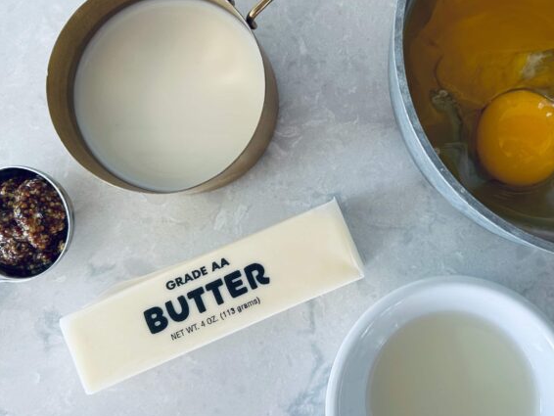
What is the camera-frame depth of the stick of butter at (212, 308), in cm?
26.3
